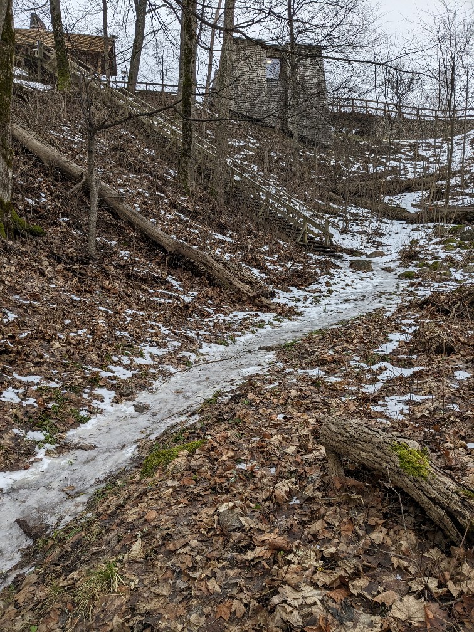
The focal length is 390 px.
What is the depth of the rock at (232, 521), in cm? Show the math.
Endpoints: (218, 521), (240, 515)
Actual span ≈ 19.0 cm
Apparent span = √((240 - 218)² + (521 - 515)²) = 23 px
Distance from the camera = focal length × actual span / apparent span = 390 × 19.0 / 23 = 322.2 cm
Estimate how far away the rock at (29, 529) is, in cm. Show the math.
Endpoints: (17, 518), (43, 536)
Actual span ≈ 30.5 cm
Apparent span = √((43 - 17)² + (536 - 518)²) = 32 px
Distance from the camera = focal length × actual span / apparent span = 390 × 30.5 / 32 = 371.7 cm
